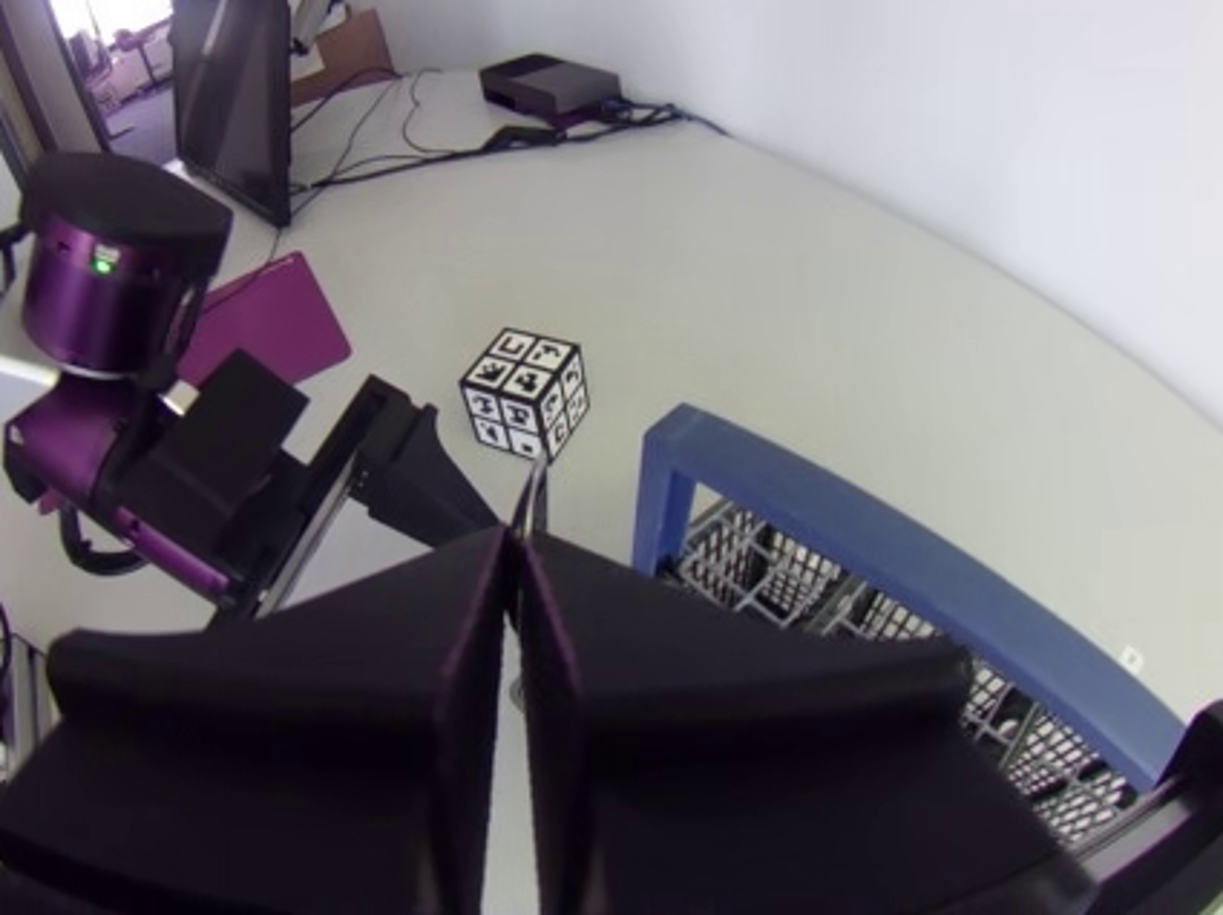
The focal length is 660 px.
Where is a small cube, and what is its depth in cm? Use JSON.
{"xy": [525, 395], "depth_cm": 40.6}
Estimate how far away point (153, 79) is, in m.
3.73
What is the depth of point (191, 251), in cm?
16.8
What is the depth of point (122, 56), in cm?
351.9
